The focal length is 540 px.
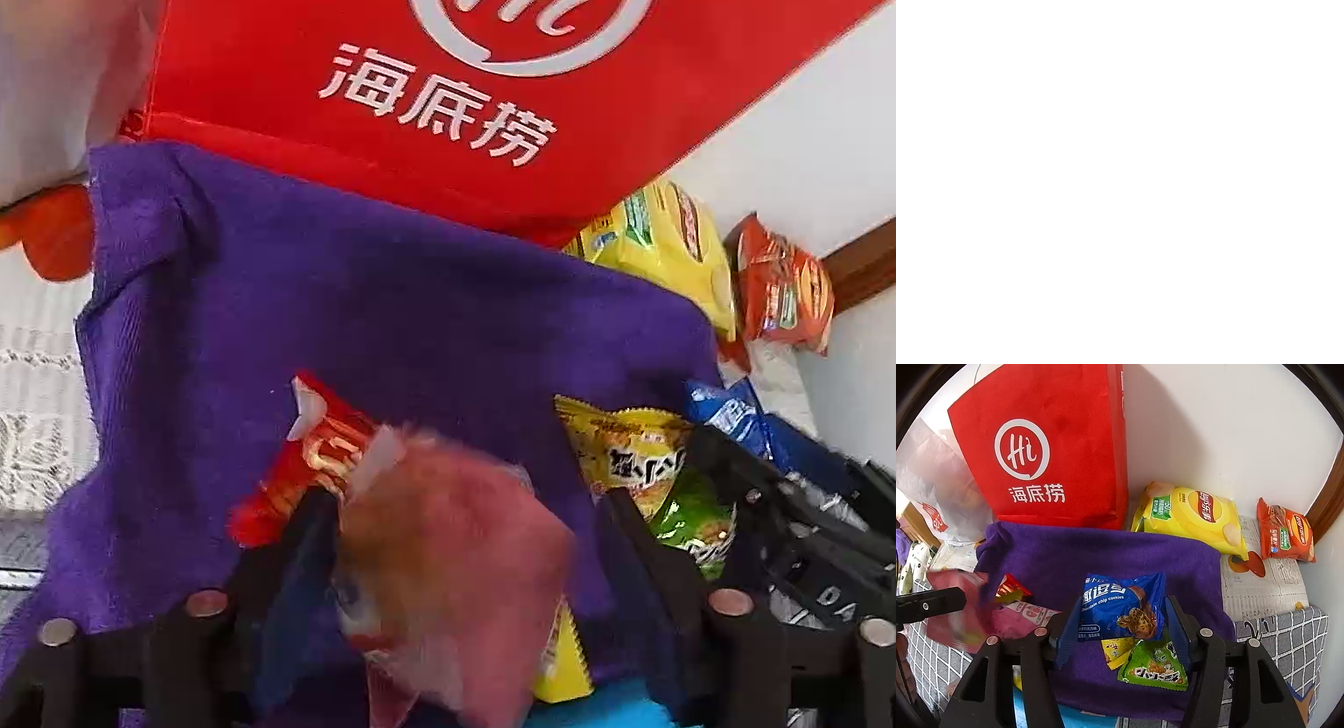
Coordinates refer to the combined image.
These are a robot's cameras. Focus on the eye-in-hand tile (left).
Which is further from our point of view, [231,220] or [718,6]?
[231,220]

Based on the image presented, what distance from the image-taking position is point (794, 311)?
0.452 metres

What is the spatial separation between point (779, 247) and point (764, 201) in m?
0.049

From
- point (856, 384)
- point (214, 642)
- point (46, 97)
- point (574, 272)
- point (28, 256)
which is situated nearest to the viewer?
point (214, 642)

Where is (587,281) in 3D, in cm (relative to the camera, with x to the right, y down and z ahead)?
(7.8, -4.6, 29.3)

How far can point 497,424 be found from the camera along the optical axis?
0.253 meters

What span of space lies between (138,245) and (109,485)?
81 mm

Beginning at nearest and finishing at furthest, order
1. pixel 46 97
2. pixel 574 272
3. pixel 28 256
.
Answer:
1. pixel 46 97
2. pixel 28 256
3. pixel 574 272

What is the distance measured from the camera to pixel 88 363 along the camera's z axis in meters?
0.155

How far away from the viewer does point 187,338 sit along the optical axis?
0.188 m

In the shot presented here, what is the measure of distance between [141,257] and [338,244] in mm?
91

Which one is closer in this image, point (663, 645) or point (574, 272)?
point (663, 645)

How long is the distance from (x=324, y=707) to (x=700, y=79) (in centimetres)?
26.6

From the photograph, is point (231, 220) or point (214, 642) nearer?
point (214, 642)

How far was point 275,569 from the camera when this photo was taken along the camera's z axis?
85 mm

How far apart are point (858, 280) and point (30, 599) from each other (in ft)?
2.496

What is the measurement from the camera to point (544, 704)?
0.163 m

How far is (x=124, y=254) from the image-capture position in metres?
0.157

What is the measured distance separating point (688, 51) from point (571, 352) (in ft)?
0.568

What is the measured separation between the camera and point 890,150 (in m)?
0.354

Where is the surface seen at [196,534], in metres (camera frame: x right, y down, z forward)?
(-0.082, 0.055, 0.156)

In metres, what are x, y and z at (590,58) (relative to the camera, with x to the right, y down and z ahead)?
(0.053, -0.114, 0.173)

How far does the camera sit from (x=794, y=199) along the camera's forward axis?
437 mm
